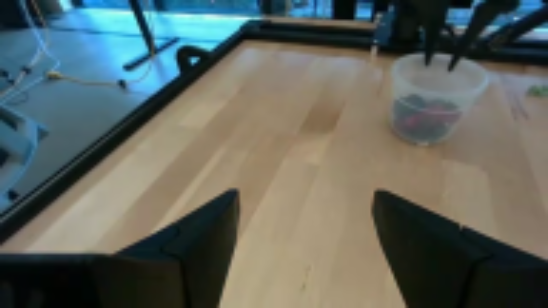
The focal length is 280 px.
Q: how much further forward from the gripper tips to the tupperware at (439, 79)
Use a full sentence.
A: The gripper's remaining advance to be level with the tupperware at (439, 79) is 28 cm.
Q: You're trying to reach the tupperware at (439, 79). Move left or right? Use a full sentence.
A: The lateral correction needed for the tupperware at (439, 79) is to the right.
